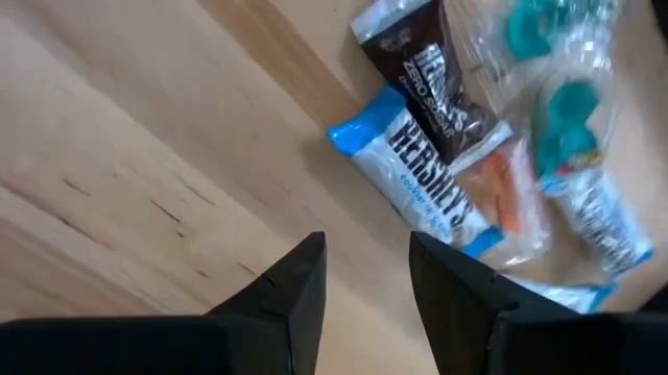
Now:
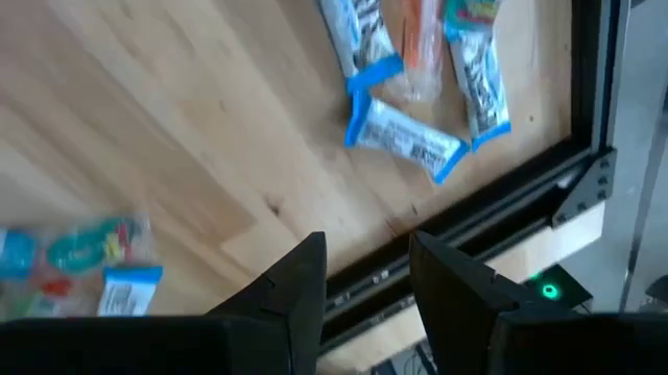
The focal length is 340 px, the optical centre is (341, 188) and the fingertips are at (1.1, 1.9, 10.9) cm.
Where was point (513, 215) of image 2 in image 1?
out of view
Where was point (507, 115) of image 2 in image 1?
[647, 239]
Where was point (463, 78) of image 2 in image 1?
[577, 224]
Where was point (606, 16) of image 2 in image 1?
out of view
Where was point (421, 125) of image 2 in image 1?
[540, 286]
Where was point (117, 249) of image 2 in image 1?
out of view
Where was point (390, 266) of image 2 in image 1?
out of view
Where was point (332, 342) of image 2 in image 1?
out of view
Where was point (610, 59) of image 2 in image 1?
out of view
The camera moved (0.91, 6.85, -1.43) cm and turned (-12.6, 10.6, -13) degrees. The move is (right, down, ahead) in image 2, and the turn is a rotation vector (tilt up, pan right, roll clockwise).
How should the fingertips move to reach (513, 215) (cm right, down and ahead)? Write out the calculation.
Match in image 1: out of view, so can't triangulate
Depth by eye ≈ 29.3 cm
Right of the camera = (x - centre x) × depth / focal length = (513 - 341) × 29.3 / 340 = 14.8 cm
Down from the camera = (y - centre y) × depth / focal length = (215 - 188) × 29.3 / 340 = 2.3 cm
From the fingertips = (right, down, depth) - fingertips = (14.8, 2.3, 29.3) - (1.1, 1.9, 10.9) = (13.7, 0.4, 18.4) cm
If I closed now, would that point be between the fingertips? no
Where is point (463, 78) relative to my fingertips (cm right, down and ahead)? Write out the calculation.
Match in image 1: (577, 224)
Lens distortion: small
With the camera's turn undone = (577, 224) rotated by (12.6, -10.6, 13) degrees = (487, 189)
Parallax in y = 189 - 78 = 111 px
Pixels from centre = 189 - 188 = 1 px
Depth = (focal length × move down - pixels from centre × move ahead) / parallax = (340 × 6.85 - 1 × (-1.43)) / 111 = (2329 - (-1.43)) / 111 = 2330.43 / 111 = 21.0 cm
Right of the camera = (x - centre x) × depth / focal length = (463 - 341) × 21.0 / 340 = 7.5 cm
Down from the camera = (y - centre y) × depth / focal length = (78 - 188) × 21.0 / 340 = -6.8 cm
From the fingertips = (right, down, depth) - fingertips = (7.5, -6.8, 21.0) - (1.1, 1.9, 10.9) = (6.4, -8.7, 10.1) cm
If I closed now, would that point be between the fingertips? no
